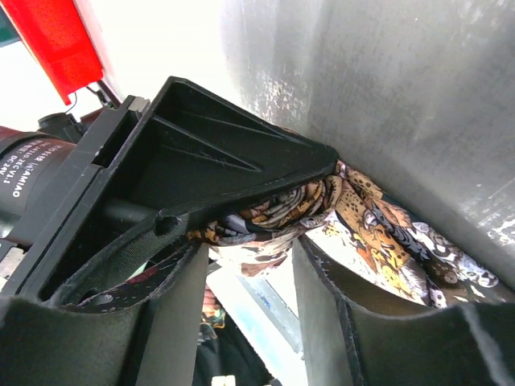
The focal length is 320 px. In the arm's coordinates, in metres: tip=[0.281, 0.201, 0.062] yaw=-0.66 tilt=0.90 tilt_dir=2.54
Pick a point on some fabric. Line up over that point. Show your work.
Fabric: at (355, 221)
Spot straight below the gripper: (322, 188)
Gap right in the picture: about 0.026 m
Gap up in the picture: about 0.005 m (measured parallel to the ground, though from here the point appears below the landing spot)
Picture right, in the arm's axes = (cos(yaw), sin(yaw)) = (cos(-0.66), sin(-0.66)) = (0.790, -0.613)
Picture up, in the arm's axes = (-sin(yaw), cos(yaw)) = (0.613, 0.790)
Move = gap right * picture right + gap up * picture up = 0.026 * (0.790, -0.613) + 0.005 * (0.613, 0.790) = (0.024, -0.012) m
Target = tip + move = (0.281, 0.201) + (0.024, -0.012) = (0.305, 0.189) m
Length of the move = sqrt(0.024^2 + (-0.012)^2) = 0.027 m
Lined up to begin with (within 0.02 m)? 0.027 >= 0.02, so no
